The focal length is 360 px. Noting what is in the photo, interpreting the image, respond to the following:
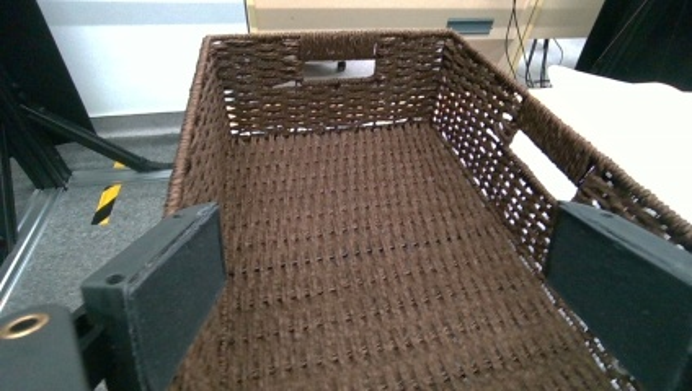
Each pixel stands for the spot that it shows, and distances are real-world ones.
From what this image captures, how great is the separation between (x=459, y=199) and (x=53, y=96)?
1.237 meters

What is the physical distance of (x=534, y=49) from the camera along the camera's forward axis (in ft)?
5.688

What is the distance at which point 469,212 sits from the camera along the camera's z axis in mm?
342

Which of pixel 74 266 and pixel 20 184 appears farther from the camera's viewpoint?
pixel 20 184

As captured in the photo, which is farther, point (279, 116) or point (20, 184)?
point (20, 184)

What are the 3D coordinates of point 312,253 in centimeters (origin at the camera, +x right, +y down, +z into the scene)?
(-2.9, 4.9, 29.9)

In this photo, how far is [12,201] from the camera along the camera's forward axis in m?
0.965

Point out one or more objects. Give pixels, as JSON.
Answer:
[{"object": "cut-out handle", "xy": [340, 69]}]

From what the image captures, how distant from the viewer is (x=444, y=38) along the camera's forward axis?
387mm

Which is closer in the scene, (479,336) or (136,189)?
(479,336)

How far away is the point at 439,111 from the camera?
0.426 m

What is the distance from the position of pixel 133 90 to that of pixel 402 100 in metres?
1.281

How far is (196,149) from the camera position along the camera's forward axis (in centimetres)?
24.7

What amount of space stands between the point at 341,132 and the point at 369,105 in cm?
4.6

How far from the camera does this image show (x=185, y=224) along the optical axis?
8.4 centimetres

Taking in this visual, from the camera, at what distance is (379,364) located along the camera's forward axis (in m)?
0.236

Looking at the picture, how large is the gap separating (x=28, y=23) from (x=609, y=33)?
6.322ft

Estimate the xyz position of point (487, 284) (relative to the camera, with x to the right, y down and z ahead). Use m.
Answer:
(0.114, 0.072, 0.285)
